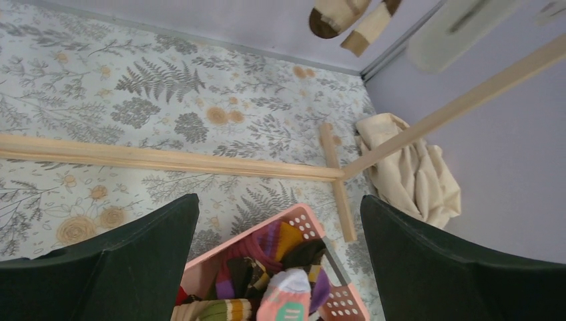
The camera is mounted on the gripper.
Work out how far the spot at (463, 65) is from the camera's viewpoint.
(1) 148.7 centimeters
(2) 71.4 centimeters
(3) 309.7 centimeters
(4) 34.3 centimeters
(2) 71.4 centimeters
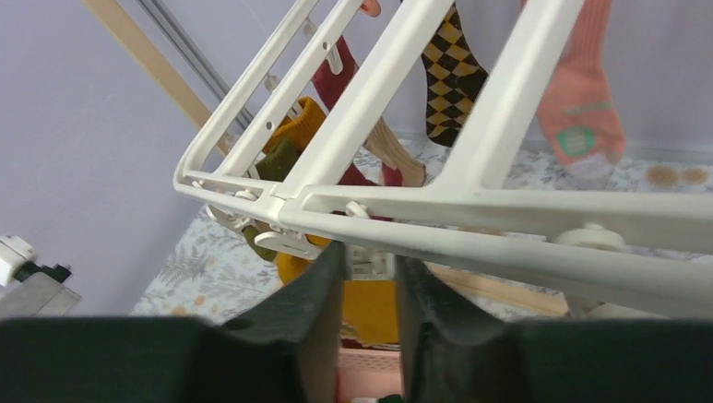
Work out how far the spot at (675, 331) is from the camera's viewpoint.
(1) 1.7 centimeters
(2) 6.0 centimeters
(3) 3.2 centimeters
(3) 3.2 centimeters
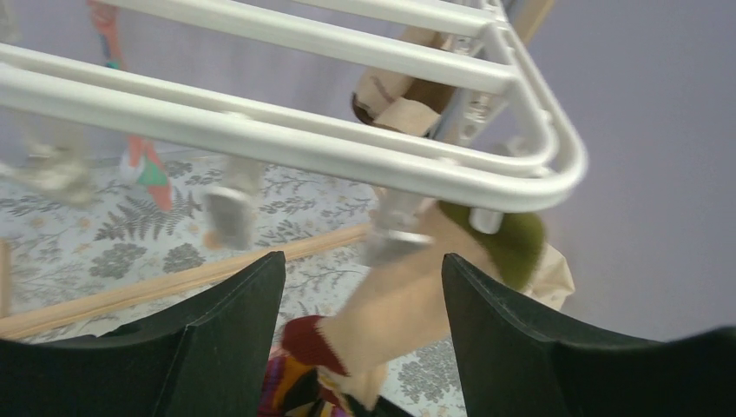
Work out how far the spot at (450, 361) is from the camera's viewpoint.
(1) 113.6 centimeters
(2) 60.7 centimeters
(2) 60.7 centimeters
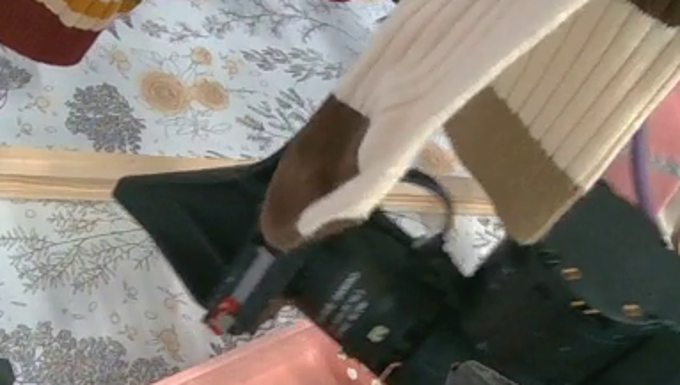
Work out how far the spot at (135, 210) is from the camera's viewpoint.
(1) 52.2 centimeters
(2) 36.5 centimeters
(2) 36.5 centimeters
